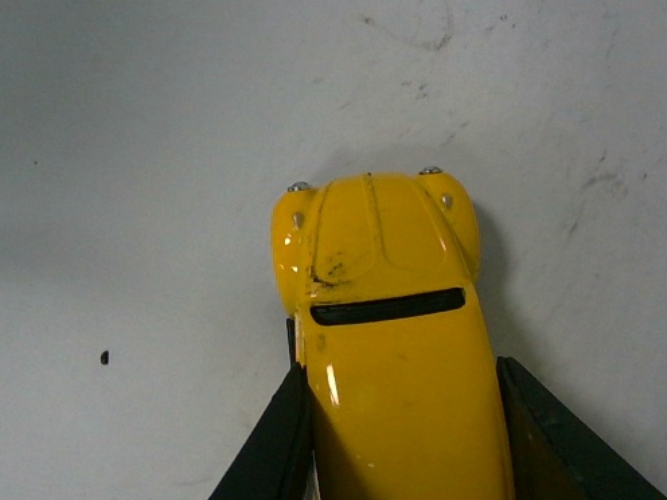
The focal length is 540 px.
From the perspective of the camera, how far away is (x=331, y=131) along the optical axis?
15.1 cm

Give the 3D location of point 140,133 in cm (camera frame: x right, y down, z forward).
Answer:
(-5.6, -3.4, 15.6)

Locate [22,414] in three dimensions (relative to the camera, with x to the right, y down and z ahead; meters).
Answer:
(-0.079, 0.042, 0.136)

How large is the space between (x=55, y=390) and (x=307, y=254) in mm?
79

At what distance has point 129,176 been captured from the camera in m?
0.152

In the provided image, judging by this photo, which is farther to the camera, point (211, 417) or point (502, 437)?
point (211, 417)

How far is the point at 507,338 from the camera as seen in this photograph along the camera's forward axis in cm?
13.1

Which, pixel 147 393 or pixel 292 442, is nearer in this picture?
pixel 292 442

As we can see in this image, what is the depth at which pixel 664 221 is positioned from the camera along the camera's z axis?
135mm

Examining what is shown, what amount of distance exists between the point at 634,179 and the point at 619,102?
0.075 ft

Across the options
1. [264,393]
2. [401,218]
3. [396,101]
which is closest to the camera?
[401,218]

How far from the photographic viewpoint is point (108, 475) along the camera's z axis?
129 mm

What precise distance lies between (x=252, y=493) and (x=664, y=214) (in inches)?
4.86

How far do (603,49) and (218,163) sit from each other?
0.114 metres

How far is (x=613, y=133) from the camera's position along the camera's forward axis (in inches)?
5.64

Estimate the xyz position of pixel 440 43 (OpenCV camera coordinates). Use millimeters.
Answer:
(31, -60, 156)

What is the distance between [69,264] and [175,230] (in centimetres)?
3.1

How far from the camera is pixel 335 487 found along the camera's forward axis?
8.8cm

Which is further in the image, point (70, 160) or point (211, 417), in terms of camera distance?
point (70, 160)

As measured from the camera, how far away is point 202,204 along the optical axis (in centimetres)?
14.8

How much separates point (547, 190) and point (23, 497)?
0.153 metres

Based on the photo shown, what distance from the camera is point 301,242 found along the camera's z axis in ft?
0.374

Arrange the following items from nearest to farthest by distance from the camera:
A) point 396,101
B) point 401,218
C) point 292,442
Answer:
point 292,442 → point 401,218 → point 396,101
